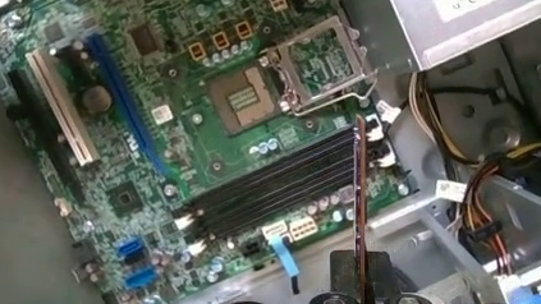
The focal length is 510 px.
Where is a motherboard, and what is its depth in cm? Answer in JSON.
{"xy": [186, 101], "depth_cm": 36.8}
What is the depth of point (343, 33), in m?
0.34
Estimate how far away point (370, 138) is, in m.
0.36
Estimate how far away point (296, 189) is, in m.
0.37
